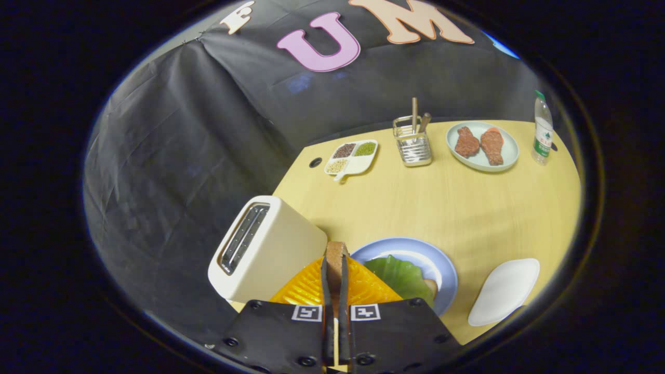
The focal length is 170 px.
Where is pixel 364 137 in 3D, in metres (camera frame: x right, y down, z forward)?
(0.099, -0.235, 0.584)

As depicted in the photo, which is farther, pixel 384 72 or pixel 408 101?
pixel 408 101

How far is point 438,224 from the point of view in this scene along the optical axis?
269 mm

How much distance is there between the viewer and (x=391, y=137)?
50.9 centimetres

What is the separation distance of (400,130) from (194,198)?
78.2 cm

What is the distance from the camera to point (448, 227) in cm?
25.5

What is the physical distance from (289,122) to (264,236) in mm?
689

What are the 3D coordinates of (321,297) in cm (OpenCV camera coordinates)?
(-0.9, 6.9, 8.0)

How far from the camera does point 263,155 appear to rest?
29.67 inches

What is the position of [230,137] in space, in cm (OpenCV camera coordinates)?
(-47.0, -28.3, 61.0)

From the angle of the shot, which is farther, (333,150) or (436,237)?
(333,150)

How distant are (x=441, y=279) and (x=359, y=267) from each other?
18.0cm

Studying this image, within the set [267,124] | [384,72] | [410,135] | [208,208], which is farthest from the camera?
[267,124]

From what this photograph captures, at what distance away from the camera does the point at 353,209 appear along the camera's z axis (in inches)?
15.22

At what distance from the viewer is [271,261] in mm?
221

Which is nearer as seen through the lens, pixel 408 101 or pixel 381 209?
pixel 381 209

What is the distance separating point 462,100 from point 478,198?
44.8 centimetres

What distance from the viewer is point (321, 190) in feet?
1.591

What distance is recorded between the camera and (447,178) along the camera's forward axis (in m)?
0.318

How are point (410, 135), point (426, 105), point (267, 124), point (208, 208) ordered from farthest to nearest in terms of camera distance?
point (267, 124), point (208, 208), point (426, 105), point (410, 135)

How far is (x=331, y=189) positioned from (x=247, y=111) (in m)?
0.621

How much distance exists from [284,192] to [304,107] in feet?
1.412

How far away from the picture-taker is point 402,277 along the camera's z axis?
0.697ft
